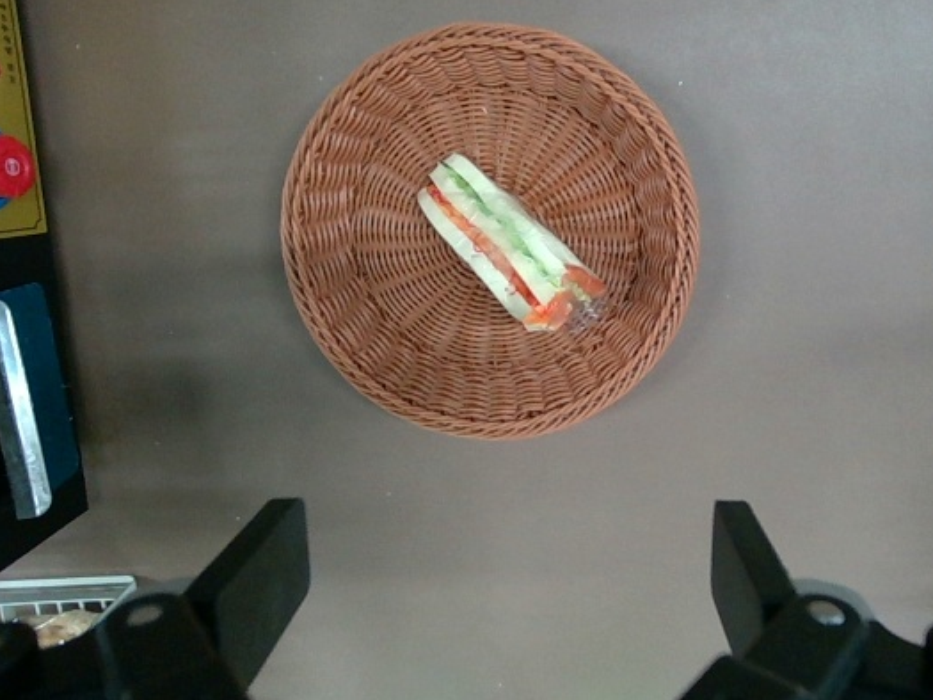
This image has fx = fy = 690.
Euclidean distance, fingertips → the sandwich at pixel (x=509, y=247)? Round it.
I'd put it at 28 centimeters.

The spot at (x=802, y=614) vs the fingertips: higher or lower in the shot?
The spot at (x=802, y=614) is lower in the shot.

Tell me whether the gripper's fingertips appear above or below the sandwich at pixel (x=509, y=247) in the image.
In the image, the gripper's fingertips are below the sandwich at pixel (x=509, y=247).

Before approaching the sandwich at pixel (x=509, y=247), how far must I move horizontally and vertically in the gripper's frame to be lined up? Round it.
Move 2 centimeters to the left and 3 centimeters up.

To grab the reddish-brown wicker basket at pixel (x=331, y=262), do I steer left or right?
Should be left.

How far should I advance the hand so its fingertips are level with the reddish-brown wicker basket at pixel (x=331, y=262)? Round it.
About 36 centimeters, forward only.

